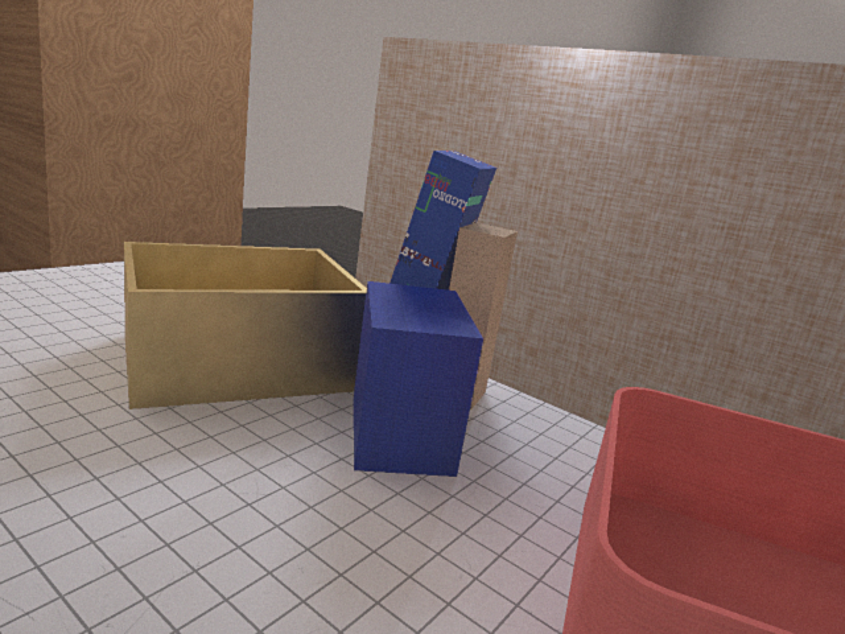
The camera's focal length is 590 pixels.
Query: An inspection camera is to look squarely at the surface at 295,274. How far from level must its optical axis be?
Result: 0 deg
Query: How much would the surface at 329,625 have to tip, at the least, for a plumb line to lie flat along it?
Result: 90 deg
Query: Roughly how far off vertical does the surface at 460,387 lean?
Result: 0 deg
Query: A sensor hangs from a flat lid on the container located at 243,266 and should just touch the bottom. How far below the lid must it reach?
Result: 0.086 m
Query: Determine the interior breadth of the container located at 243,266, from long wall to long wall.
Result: 0.135 m
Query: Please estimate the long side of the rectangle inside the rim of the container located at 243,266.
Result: 0.171 m
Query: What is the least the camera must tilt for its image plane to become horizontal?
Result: 72 deg
